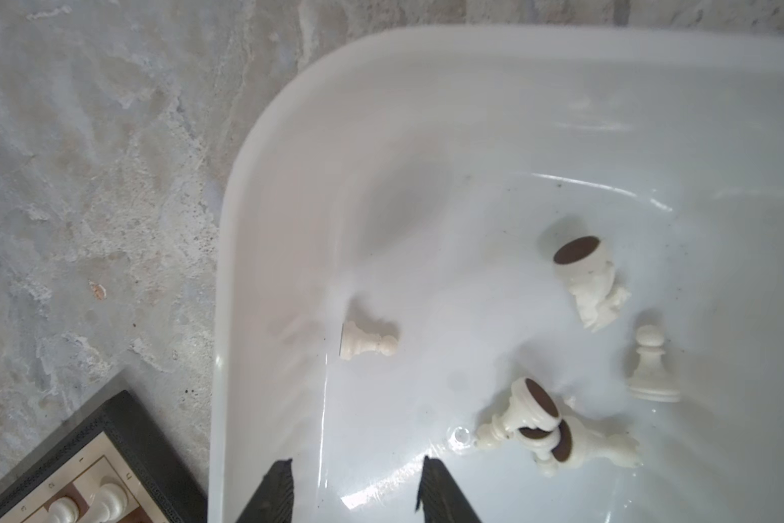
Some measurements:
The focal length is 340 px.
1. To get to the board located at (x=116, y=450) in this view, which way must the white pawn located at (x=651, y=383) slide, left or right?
left
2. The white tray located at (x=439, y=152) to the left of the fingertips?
nope
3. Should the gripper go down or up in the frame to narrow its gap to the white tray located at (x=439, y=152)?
up
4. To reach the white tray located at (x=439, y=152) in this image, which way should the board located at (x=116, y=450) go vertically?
up
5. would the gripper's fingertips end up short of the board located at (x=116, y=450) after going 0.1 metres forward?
nope
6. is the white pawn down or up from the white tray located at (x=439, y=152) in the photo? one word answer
down
